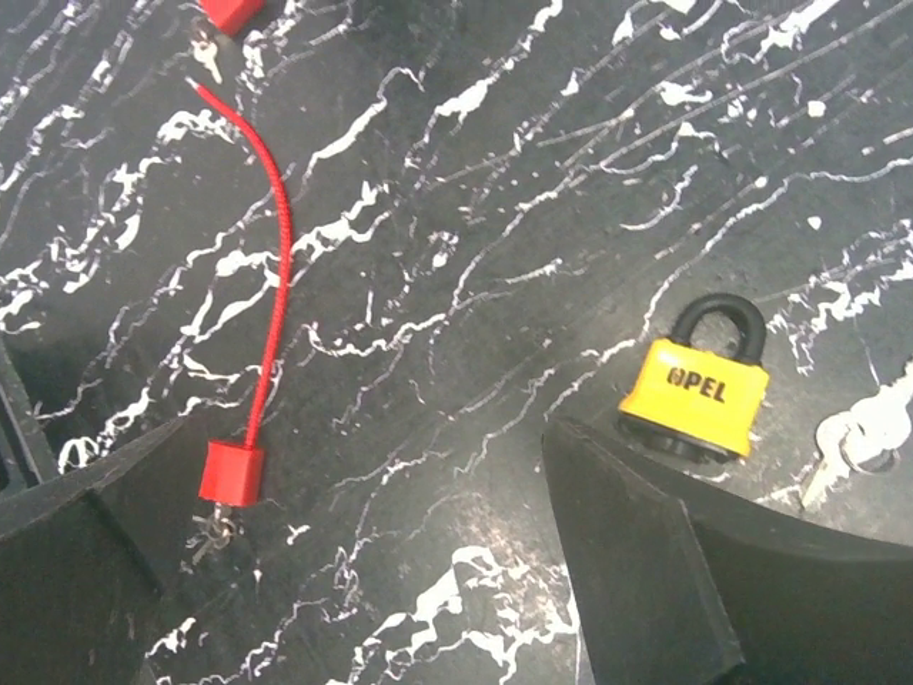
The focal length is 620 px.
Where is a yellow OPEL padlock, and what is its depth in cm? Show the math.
Pixel: (689, 407)
Endpoints: (677, 454), (721, 294)
Size in pixels = √((721 − 677)² + (454 − 294)²) = 166 px
True size ≈ 6.8 cm
Distance = focal length × true size ÷ size in pixels = 620 × 6.8 ÷ 166 = 25.4 cm
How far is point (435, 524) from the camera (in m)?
0.303
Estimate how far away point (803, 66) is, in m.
0.260
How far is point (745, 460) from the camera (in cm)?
25.4
